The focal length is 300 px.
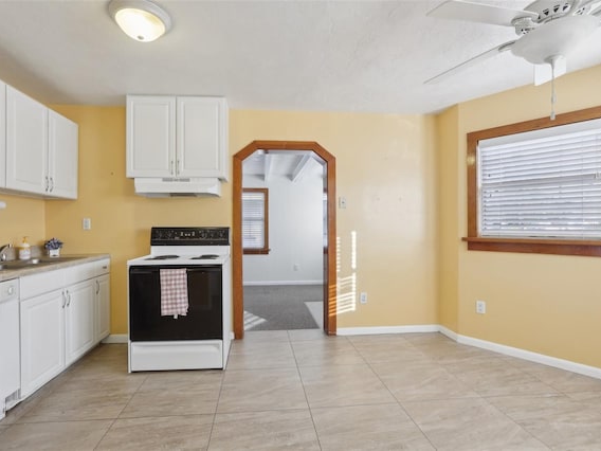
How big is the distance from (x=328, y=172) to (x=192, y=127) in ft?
4.62

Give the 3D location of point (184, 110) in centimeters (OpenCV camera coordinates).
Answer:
(-104, -103, 266)

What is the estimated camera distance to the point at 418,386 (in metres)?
2.20

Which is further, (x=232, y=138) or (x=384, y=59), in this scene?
(x=232, y=138)

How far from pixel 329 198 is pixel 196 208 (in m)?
1.37

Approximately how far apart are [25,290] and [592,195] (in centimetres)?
403

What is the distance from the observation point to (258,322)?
3.65 metres

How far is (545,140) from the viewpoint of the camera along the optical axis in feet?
8.61

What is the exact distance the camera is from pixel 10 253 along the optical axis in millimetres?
2386

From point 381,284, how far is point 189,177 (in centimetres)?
223

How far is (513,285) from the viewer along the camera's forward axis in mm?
2768

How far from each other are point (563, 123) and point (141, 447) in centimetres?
365

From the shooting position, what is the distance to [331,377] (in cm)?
232

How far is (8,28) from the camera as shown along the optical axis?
1.70 meters

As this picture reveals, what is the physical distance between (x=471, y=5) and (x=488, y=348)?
2795 millimetres

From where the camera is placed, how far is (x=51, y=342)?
201 centimetres

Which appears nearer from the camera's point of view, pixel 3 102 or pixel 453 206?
pixel 3 102

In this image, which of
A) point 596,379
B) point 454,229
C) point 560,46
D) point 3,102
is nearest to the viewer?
point 560,46

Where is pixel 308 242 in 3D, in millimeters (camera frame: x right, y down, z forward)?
(155, 371, 6413)

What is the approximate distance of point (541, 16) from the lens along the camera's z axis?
141cm

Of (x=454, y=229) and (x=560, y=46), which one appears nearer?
(x=560, y=46)

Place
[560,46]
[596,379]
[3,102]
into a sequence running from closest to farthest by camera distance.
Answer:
[560,46] < [3,102] < [596,379]

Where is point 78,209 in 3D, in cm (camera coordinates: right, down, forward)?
(-217, -16, 286)
